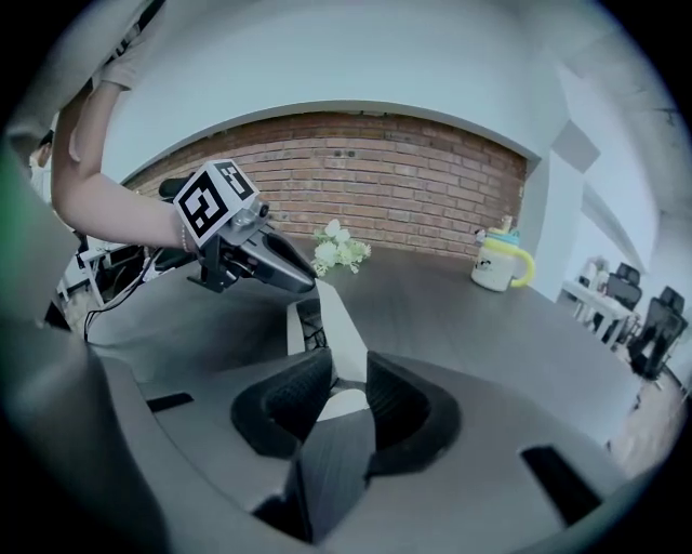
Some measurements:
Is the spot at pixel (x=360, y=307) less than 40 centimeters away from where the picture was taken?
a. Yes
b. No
a
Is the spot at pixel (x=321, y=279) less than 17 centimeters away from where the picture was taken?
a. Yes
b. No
b
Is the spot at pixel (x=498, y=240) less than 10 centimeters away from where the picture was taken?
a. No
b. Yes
a
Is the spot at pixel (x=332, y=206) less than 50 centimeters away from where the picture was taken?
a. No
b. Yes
a
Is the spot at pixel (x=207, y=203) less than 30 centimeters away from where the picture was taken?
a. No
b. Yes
b
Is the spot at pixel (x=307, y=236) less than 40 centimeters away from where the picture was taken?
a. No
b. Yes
a
